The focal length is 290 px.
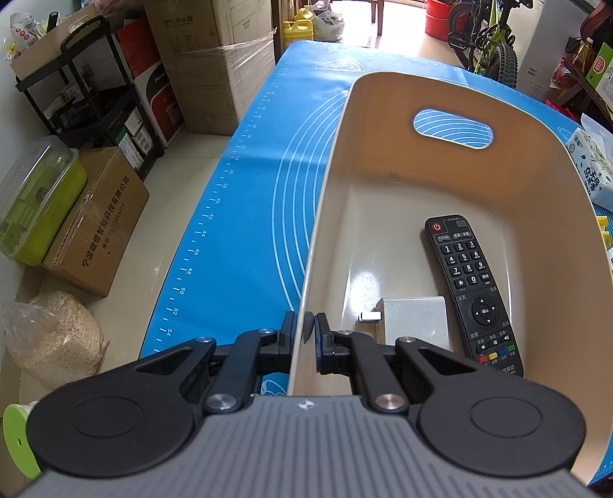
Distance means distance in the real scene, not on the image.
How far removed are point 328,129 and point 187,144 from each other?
825 millimetres

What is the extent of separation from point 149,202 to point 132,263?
0.220 meters

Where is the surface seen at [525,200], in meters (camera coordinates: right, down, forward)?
(0.216, -0.049, 0.217)

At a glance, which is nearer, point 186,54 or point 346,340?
point 346,340

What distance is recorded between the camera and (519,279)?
0.705ft

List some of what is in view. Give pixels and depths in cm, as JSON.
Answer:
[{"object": "white charger plug", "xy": [416, 320], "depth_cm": 18.9}, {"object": "blue mat", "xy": [245, 215], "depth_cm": 26.8}, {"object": "black remote control", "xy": [469, 284], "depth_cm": 20.7}]

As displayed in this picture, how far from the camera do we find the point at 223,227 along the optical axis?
0.862ft

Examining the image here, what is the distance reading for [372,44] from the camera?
1.345 metres

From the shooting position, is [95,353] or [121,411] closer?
[121,411]

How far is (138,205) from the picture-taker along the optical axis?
2.617 feet

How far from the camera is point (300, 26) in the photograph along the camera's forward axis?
1048mm

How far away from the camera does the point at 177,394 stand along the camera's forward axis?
54 millimetres

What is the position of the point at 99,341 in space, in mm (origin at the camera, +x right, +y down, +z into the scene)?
(-557, 246, 593)

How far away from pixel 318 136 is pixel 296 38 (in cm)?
114.0

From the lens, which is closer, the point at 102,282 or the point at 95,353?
the point at 95,353

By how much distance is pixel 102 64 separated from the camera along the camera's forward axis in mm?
581

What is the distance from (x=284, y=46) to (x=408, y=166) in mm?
1198

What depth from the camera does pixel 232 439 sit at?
47 mm
